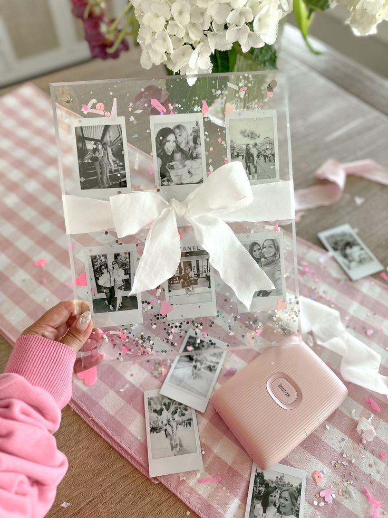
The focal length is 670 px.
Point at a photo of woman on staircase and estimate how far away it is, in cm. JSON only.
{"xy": [102, 155], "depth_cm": 67.6}
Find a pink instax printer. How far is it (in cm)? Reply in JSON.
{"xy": [279, 400], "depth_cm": 67.9}
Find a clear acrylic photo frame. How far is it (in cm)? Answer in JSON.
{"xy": [143, 178], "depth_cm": 69.9}
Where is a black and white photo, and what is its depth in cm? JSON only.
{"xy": [170, 435], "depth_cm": 68.9}
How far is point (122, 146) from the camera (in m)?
0.68
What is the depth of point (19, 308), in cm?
79.0
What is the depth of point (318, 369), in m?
0.69
